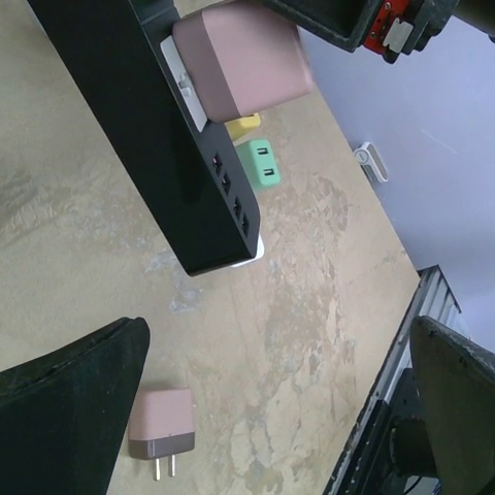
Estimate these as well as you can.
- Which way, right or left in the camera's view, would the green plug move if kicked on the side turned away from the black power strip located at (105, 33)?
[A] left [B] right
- A
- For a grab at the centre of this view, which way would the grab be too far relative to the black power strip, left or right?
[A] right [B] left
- A
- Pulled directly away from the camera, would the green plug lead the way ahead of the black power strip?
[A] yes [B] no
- A
